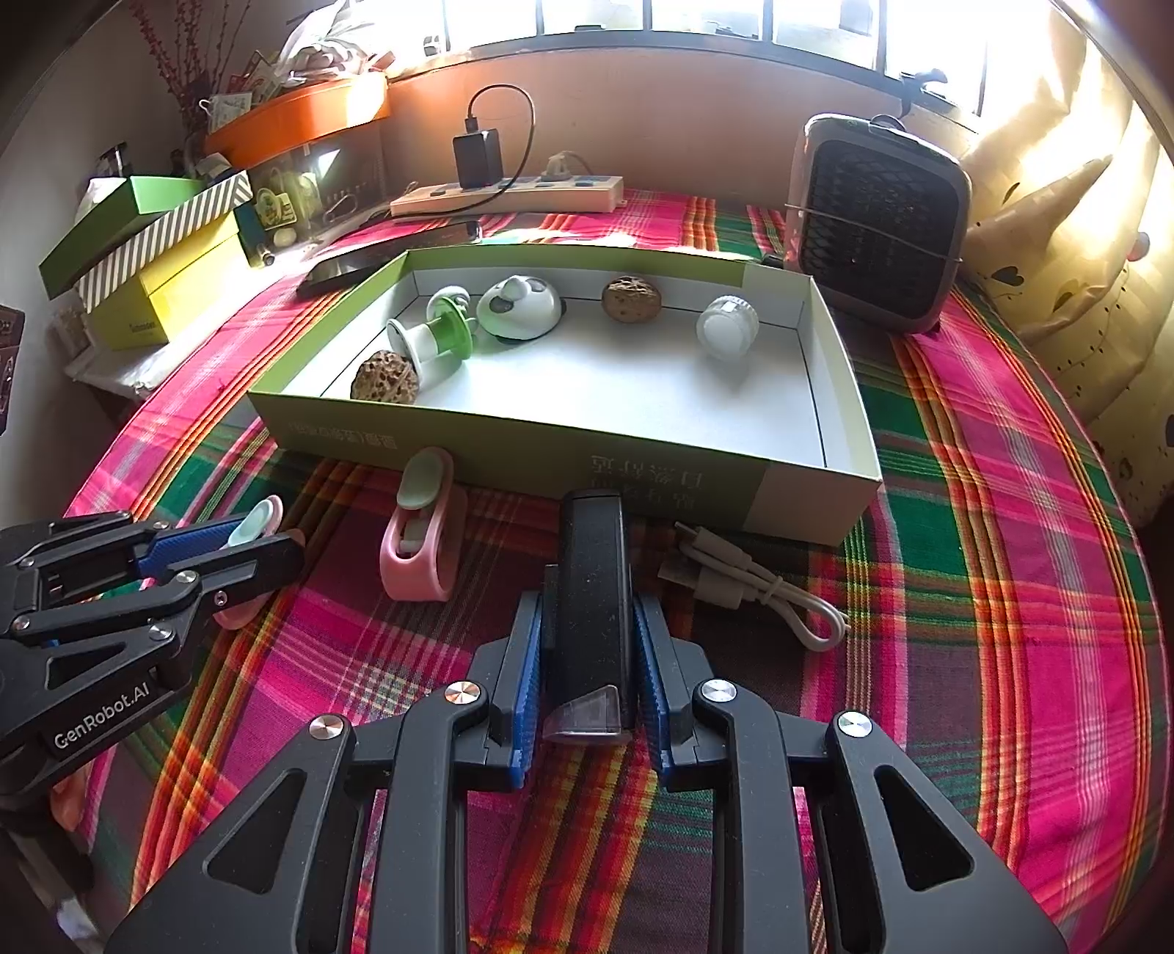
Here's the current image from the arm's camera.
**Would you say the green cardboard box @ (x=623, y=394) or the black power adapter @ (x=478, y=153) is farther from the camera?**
The black power adapter

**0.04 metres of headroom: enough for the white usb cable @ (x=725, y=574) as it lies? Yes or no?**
Yes

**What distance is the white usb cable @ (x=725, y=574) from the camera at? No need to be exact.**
0.13 metres

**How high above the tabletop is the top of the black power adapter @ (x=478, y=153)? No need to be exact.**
0.09 metres

